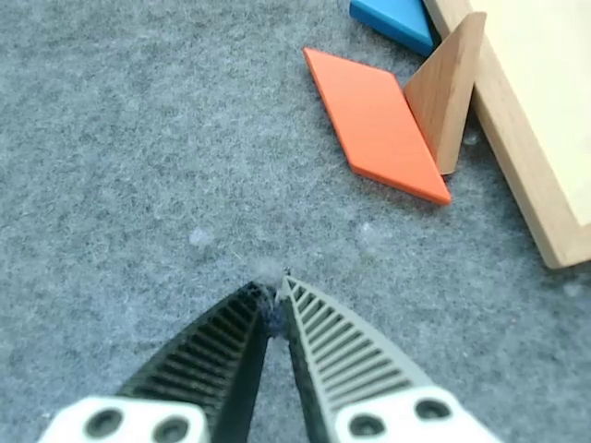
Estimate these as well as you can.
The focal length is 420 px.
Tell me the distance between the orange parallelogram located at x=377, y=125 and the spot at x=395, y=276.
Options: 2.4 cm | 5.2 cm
5.2 cm
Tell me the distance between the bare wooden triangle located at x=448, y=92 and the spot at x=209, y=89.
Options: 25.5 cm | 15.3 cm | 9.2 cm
9.2 cm
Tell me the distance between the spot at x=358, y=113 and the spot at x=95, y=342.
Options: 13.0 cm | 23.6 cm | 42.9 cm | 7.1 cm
13.0 cm
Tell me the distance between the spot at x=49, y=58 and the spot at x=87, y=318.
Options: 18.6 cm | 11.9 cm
11.9 cm
